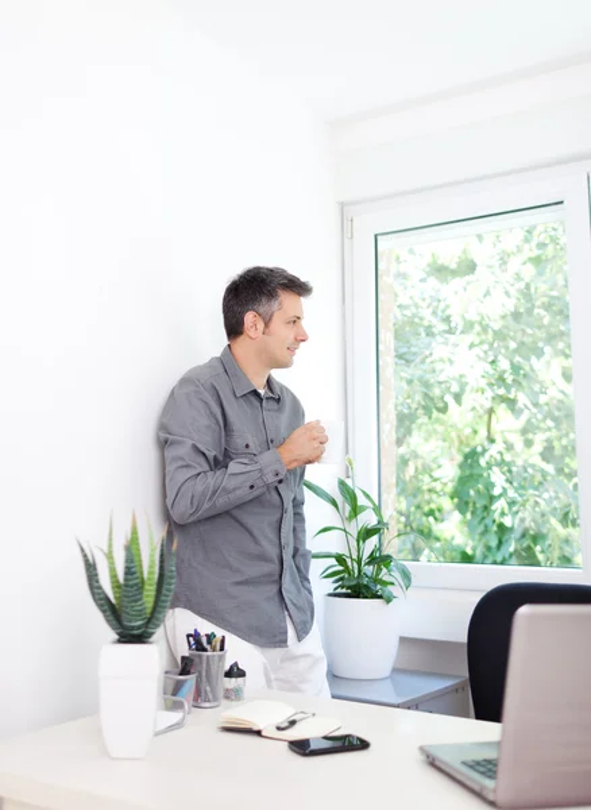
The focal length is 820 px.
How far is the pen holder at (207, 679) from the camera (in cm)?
175.5
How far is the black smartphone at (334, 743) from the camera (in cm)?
136.6
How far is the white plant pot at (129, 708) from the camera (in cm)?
137.5
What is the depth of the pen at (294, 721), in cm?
151.6
